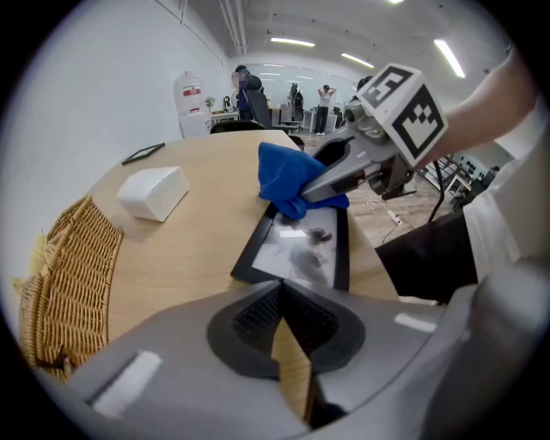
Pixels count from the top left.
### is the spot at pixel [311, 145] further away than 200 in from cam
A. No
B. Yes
A

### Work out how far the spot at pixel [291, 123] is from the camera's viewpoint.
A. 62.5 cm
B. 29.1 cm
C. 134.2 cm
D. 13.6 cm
C

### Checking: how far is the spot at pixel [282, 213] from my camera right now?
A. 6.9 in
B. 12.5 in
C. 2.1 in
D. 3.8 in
A

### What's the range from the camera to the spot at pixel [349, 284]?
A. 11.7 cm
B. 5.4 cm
A

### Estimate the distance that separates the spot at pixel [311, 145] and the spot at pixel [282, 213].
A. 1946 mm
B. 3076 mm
B

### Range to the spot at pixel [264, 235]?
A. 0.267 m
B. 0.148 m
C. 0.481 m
B

